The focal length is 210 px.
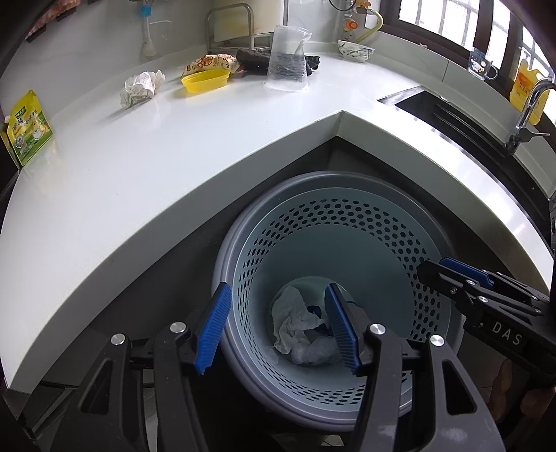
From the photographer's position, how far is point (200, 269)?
19.7 cm

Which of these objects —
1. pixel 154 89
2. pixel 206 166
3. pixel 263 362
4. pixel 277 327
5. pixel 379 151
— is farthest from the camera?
pixel 277 327

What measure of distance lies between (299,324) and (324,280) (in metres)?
0.098

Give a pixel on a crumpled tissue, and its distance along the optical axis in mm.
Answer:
(141,87), 205 mm

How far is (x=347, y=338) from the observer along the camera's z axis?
75 mm

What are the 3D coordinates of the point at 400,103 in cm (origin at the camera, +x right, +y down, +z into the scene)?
(20.9, -22.1, 26.9)

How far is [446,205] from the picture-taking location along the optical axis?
0.182 meters

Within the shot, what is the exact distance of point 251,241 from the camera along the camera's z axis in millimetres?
216

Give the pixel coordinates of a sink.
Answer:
[452, 115]

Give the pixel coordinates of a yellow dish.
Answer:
[205,80]

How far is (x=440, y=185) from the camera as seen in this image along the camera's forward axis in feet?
0.575

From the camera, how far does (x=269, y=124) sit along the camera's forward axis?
17.8 centimetres

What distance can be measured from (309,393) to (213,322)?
0.528 ft

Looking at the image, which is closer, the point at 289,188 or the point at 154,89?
the point at 289,188

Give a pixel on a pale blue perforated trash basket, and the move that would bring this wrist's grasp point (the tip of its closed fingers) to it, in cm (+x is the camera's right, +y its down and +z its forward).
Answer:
(348, 223), offset (10.1, -5.0, 16.5)

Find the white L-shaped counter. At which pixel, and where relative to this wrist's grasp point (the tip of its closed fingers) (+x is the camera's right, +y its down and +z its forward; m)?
(174, 146), offset (-0.090, -0.110, 0.028)

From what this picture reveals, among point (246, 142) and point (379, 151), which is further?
point (379, 151)

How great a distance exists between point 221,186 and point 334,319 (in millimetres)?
116

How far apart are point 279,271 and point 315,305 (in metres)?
0.120

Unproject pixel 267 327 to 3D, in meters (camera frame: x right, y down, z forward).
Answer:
(-0.019, 0.165, 0.350)

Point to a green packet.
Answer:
[28, 127]

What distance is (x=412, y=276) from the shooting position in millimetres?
253

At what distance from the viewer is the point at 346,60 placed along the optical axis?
17.81 inches
